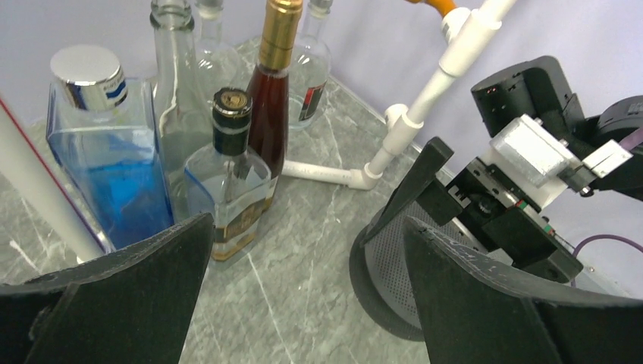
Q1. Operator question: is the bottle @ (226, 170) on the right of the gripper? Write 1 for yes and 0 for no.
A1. 0

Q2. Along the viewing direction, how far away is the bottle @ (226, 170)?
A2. 0.287 meters

